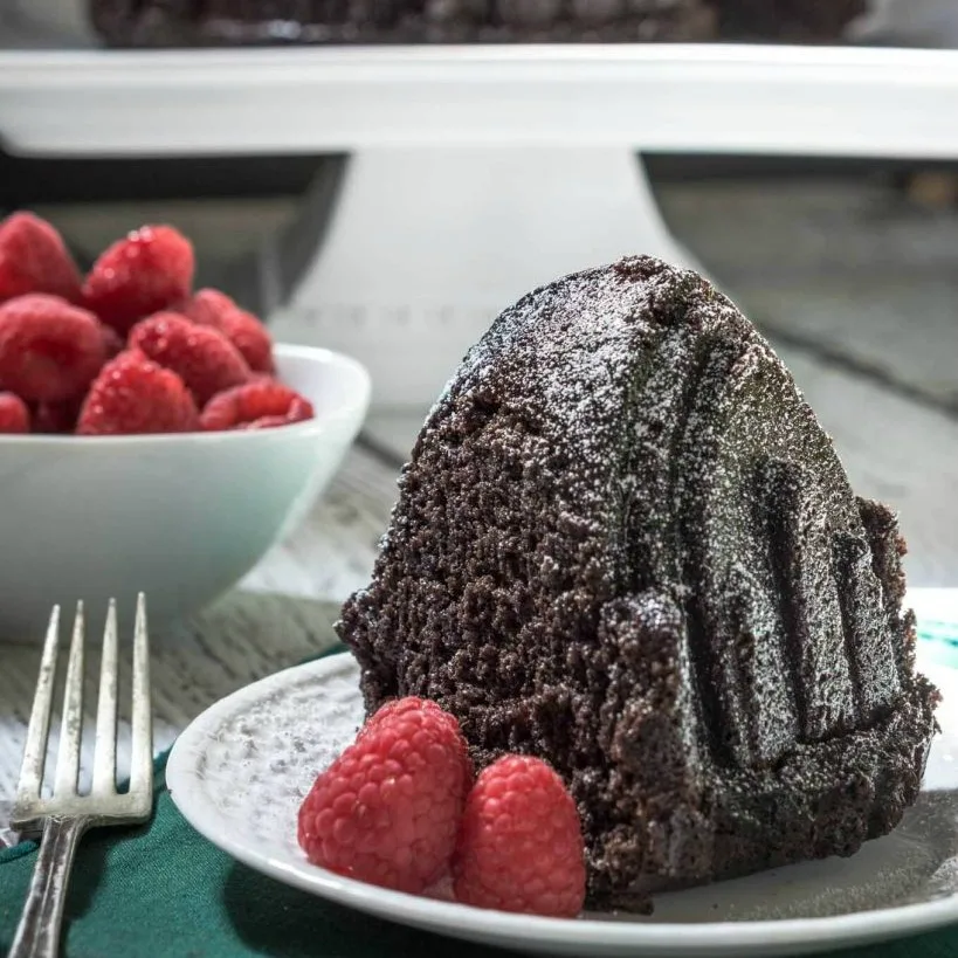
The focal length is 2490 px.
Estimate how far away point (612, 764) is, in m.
0.36
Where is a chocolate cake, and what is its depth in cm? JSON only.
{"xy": [652, 585], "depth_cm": 35.9}
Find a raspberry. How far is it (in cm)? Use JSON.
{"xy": [390, 805], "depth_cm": 34.9}
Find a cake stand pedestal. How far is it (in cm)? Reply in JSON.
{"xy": [461, 248], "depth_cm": 72.2}
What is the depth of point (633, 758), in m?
0.35
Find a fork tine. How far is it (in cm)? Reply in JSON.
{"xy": [142, 709], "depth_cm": 43.3}
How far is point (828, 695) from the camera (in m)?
0.38
